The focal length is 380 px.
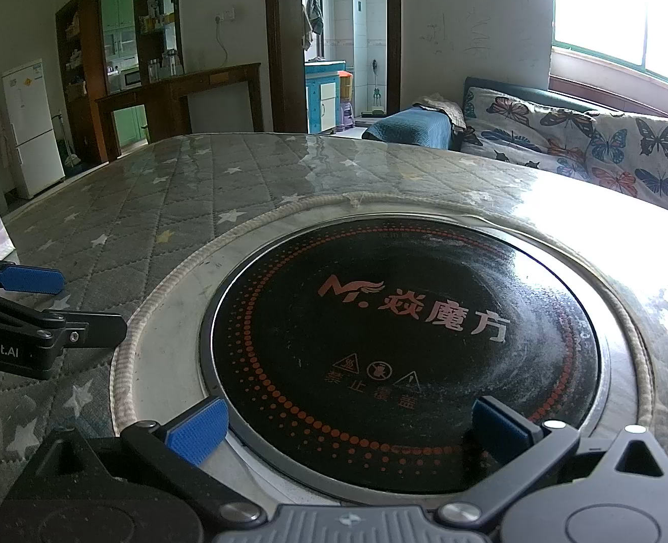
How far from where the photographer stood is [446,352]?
18.0 centimetres

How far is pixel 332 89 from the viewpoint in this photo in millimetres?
3130

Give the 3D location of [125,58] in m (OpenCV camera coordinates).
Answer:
(-2.567, -2.694, 3.564)

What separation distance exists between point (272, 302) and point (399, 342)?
0.08m

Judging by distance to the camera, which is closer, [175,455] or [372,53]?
[175,455]

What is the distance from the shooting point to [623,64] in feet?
5.23

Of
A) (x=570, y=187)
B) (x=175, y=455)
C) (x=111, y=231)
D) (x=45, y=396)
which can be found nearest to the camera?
(x=175, y=455)

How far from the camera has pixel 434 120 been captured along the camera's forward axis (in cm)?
129.6

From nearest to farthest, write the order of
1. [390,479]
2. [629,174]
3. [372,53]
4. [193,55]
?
[390,479], [629,174], [193,55], [372,53]

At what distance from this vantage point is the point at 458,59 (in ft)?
5.30

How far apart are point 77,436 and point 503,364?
0.587 feet

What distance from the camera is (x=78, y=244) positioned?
1.002 feet

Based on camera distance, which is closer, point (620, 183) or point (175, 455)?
point (175, 455)

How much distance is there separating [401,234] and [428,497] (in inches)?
7.91

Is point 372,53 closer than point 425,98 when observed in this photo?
No

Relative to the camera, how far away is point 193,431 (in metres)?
0.10

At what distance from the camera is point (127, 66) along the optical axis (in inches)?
142.91

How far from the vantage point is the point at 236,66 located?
200.1cm

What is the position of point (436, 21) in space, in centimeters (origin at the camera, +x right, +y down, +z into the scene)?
(49.6, -130.0, 156.5)

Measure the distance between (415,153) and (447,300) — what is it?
1.003 ft

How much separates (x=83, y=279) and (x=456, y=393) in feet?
0.91

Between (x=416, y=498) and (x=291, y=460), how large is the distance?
0.05m

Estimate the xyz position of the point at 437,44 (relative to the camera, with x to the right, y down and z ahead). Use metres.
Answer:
(0.509, -1.186, 1.628)
